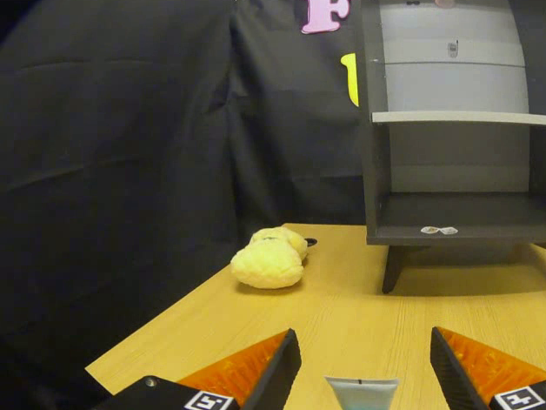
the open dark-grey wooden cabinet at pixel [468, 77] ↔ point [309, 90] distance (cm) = 55.2
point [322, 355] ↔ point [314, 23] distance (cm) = 119.7
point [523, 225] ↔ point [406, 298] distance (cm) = 22.7
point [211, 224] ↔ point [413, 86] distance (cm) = 77.6
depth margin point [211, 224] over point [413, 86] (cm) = 44.3
